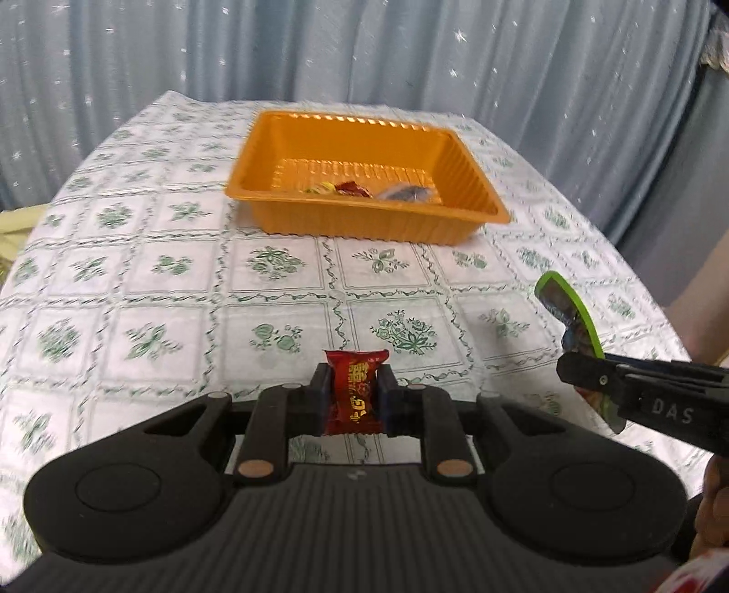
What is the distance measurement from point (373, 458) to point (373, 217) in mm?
211

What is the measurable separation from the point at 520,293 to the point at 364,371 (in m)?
0.25

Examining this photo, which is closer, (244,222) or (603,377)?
(603,377)

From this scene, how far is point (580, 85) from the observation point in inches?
27.14

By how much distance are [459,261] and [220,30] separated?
705mm

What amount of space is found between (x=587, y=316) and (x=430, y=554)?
187 mm

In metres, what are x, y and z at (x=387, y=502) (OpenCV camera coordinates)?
(0.006, 0.038, 0.051)

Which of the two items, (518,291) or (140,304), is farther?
(518,291)

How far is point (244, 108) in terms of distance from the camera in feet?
1.99

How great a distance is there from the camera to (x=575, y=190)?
112.0cm

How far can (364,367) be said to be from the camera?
143 millimetres

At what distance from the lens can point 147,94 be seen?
0.60 meters

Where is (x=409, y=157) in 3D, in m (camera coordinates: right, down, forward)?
(0.077, -0.185, 0.452)

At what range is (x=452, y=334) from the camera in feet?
0.92

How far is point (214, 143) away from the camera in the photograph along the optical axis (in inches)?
18.35

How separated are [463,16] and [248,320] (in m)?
0.82

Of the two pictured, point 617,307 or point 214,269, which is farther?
point 617,307

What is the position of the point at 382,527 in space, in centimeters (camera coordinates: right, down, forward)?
(0.4, 3.9, 4.5)

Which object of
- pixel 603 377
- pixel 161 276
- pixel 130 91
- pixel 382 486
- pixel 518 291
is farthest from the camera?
pixel 130 91

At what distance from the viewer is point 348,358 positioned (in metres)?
0.15

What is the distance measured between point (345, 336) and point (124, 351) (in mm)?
179

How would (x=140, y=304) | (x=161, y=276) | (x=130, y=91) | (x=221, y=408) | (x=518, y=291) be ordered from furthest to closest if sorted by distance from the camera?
(x=130, y=91) > (x=518, y=291) > (x=161, y=276) > (x=140, y=304) > (x=221, y=408)

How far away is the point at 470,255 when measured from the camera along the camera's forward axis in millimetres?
358
